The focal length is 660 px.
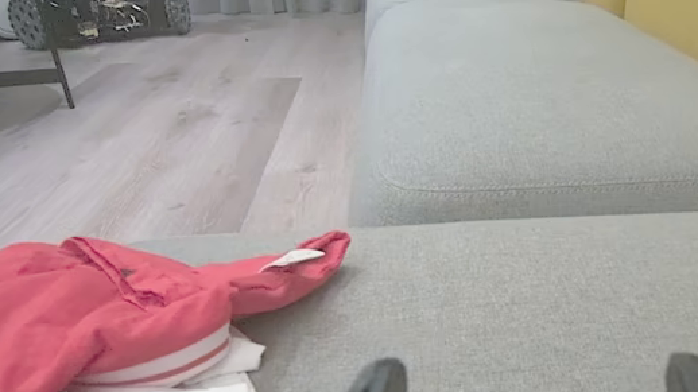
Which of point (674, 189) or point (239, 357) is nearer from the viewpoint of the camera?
point (239, 357)

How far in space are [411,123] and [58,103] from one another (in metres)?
1.88

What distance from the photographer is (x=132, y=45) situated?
3241 mm

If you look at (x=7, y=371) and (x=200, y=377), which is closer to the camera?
(x=7, y=371)

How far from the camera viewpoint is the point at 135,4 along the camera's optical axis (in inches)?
131.26

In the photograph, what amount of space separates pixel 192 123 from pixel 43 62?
3.905 ft

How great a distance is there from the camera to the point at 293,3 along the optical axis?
12.755 ft

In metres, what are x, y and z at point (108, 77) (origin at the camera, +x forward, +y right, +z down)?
(2.696, -0.808, -0.395)

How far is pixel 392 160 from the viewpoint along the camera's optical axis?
0.72m

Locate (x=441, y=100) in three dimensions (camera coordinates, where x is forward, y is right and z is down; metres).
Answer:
(0.834, 0.113, -0.117)

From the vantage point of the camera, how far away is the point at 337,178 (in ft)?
5.40

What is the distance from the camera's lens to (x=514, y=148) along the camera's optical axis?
27.11 inches

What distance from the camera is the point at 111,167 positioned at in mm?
1813

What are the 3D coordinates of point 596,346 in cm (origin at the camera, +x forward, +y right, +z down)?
(31.4, 12.3, 7.5)

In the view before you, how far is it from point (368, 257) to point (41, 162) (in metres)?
1.61

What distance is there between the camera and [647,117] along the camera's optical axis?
2.364 feet

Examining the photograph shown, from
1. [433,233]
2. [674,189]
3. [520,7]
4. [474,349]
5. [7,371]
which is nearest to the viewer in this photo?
[7,371]

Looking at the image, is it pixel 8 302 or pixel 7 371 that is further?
pixel 8 302

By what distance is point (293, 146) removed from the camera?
6.165 feet

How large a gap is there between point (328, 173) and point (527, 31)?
2.172 ft

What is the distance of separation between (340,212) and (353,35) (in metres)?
1.93

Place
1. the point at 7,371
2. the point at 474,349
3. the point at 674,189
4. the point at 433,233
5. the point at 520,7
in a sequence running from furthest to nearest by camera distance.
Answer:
the point at 520,7 → the point at 674,189 → the point at 433,233 → the point at 474,349 → the point at 7,371

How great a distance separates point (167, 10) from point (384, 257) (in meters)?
3.15
